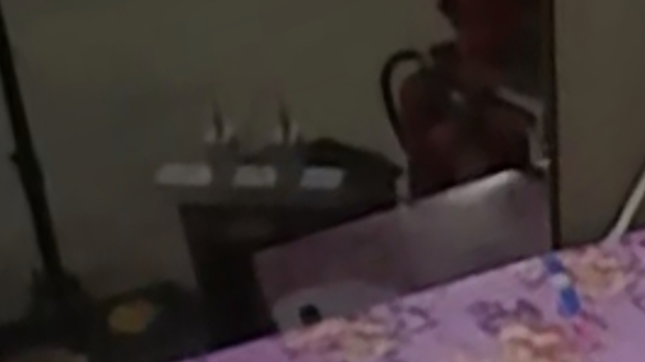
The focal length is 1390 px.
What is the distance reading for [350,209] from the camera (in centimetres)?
180.9

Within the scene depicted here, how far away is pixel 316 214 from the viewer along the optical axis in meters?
1.830

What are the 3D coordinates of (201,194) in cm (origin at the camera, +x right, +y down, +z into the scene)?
(-16.3, 1.8, 190.6)

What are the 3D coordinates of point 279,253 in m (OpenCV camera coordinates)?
(-0.053, 0.090, 1.744)

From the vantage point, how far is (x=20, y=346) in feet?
5.690

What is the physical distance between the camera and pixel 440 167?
1.813m

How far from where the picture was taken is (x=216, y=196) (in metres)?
1.902

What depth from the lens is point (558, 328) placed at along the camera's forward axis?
31.19 inches

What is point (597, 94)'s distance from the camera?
2.723 feet

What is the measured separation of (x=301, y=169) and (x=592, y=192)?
1012mm

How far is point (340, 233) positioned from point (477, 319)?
3.001 feet

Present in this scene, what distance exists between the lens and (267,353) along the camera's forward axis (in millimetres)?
826

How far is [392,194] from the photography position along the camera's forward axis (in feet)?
5.935

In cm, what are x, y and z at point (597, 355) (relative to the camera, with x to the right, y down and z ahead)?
(15.5, 9.9, 77.3)

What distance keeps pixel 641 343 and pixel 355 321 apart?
16.6cm
